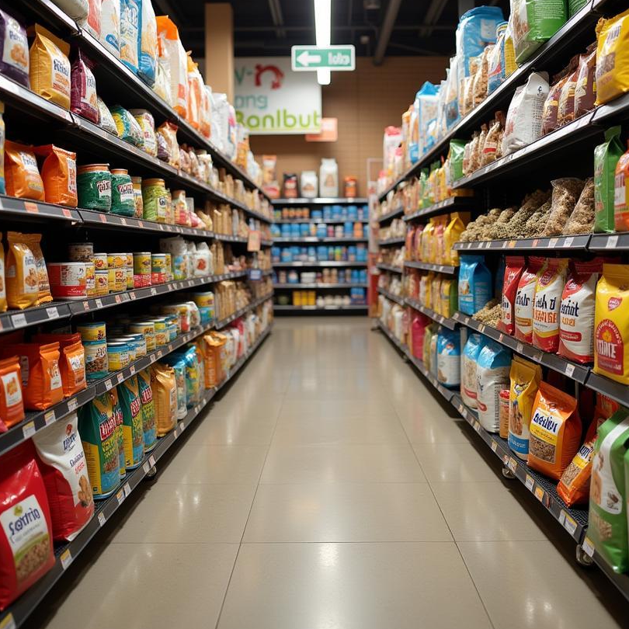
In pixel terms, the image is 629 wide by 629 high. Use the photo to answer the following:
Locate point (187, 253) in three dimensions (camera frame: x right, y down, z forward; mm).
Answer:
(-853, -413, 3613)

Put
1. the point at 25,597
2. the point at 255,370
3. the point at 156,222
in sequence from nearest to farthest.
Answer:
the point at 25,597 < the point at 156,222 < the point at 255,370

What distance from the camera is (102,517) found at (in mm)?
2079

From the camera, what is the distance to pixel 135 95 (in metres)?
2.78

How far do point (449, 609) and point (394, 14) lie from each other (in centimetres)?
842

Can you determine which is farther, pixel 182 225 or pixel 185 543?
pixel 182 225

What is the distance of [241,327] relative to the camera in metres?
5.56

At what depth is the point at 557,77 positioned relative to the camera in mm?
2335

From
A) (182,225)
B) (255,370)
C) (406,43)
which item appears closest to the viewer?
(182,225)

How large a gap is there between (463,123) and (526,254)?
94 cm

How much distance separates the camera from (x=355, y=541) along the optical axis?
2173 mm

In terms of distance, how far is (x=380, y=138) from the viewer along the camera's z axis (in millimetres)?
10856

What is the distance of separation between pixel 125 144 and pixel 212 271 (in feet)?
6.18

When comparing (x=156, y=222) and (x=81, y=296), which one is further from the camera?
(x=156, y=222)

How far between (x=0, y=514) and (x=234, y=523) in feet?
3.49

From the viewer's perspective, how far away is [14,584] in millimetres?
1503

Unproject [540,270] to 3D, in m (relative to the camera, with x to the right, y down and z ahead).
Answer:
(1.00, -0.20, 2.35)

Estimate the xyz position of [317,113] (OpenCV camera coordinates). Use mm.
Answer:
(51, -3666, 9640)

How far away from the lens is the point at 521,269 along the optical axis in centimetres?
258

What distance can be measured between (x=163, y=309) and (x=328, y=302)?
295 inches

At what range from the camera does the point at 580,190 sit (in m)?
2.26

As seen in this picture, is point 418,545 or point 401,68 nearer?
point 418,545

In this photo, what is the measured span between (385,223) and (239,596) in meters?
7.30
